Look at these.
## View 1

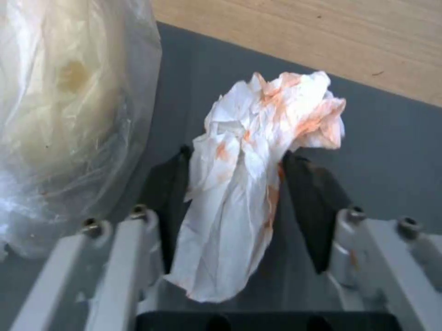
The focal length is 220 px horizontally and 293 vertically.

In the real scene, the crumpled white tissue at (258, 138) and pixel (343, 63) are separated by thirteen centimetres, point to point.
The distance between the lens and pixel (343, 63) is nineteen centimetres.
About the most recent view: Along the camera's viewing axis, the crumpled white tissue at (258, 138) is twelve centimetres out.
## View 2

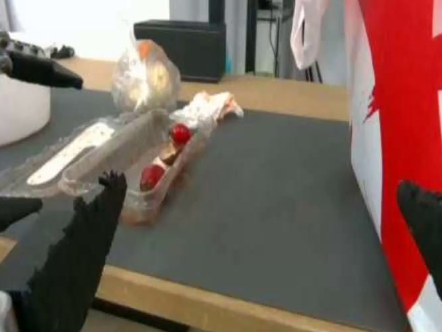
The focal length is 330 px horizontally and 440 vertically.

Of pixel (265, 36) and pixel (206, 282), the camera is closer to pixel (206, 282).
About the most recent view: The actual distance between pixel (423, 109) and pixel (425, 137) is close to one centimetre.
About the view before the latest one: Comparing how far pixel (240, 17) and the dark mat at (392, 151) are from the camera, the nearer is the dark mat at (392, 151).
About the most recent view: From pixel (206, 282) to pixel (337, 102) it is fifty-three centimetres.
